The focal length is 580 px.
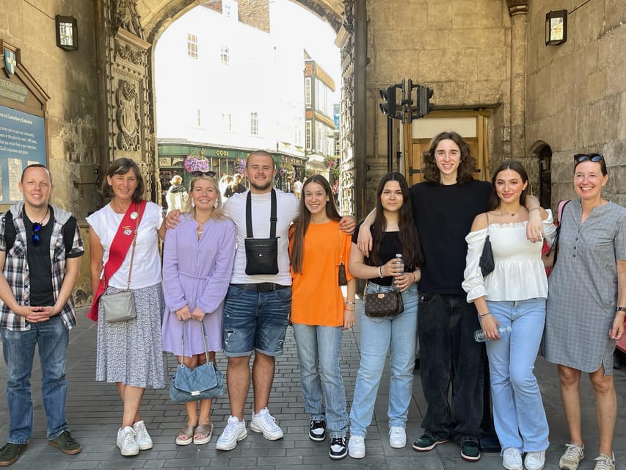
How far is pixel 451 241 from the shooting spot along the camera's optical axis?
11.9 feet

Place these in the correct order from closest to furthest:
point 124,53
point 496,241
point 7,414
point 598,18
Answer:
point 496,241, point 7,414, point 598,18, point 124,53

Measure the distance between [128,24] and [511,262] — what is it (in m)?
9.19

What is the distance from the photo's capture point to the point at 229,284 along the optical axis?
3873 mm

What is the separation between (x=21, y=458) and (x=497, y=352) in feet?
10.2

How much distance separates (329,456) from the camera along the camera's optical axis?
3.73 metres

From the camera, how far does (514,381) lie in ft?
11.4

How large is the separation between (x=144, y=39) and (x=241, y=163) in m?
25.0

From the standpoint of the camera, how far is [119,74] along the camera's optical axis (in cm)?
1016

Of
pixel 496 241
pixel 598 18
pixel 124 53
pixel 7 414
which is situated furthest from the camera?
pixel 124 53

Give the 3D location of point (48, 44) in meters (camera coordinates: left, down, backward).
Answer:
(3.76, -2.71, -8.23)

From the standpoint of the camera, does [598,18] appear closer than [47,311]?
No

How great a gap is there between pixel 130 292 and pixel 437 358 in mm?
2024

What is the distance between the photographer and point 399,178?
3.72 m

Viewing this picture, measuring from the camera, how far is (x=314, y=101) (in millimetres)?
56031

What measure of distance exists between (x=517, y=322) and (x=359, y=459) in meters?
1.31

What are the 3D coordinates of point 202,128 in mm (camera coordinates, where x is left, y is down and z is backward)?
(6458, -6264, -34000)

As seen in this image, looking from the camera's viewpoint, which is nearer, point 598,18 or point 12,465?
point 12,465

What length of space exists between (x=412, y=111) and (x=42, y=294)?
5.59 meters

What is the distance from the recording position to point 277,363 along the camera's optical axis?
19.3 ft

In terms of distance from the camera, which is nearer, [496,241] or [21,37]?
[496,241]

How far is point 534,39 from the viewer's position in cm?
857

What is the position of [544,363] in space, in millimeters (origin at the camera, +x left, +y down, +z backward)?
(-2253, 1255, -5648)
